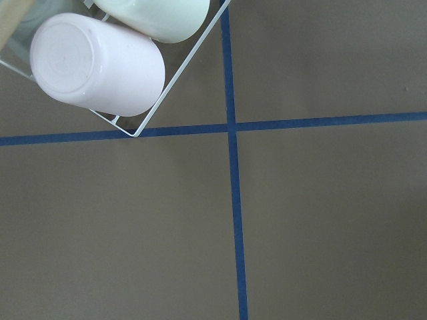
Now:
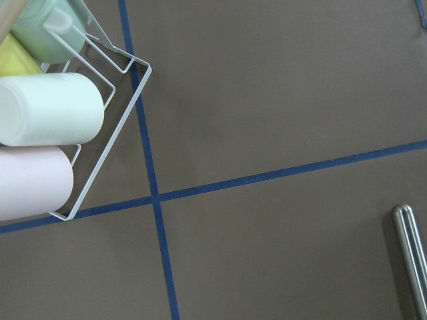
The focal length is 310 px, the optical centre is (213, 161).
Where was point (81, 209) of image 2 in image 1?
[147, 127]
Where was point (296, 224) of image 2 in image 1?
[382, 176]
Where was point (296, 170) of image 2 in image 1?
[391, 117]
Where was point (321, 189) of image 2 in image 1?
[415, 141]
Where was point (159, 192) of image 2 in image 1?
[237, 120]
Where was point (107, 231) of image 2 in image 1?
[174, 156]
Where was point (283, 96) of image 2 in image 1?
[389, 32]
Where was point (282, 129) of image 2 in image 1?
[383, 69]
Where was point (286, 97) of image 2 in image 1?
[392, 34]
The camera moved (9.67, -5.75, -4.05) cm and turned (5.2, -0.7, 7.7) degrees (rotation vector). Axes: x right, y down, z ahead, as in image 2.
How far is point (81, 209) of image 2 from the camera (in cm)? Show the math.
Same point in image 1: (147, 127)
Lens distortion: small
Corrected for the turn = (147, 127) rotated by (-5.2, 0.7, -7.7) degrees = (149, 164)
Disparity in x = 149 - 81 = 68 px
Pixels from centre = 149 - 213 = -64 px
Depth = (focal length · move right - pixels from centre · move ahead) / disparity = (310 · 9.67 - (-64) · (-4.05)) / 68 = (2997.7 - 259.2) / 68 = 2738.5 / 68 = 40.3 cm
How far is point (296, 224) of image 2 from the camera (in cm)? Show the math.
Same point in image 1: (382, 176)
Lens distortion: small
Corrected for the turn = (382, 176) rotated by (-5.2, 0.7, -7.7) degrees = (390, 181)
Disparity in x = 390 - 296 = 94 px
Pixels from centre = 390 - 213 = 177 px
Depth = (focal length · move right - pixels from centre · move ahead) / disparity = (310 · 9.67 - 177 · (-4.05)) / 94 = (2997.7 - (-716.85)) / 94 = 3714.55 / 94 = 39.5 cm
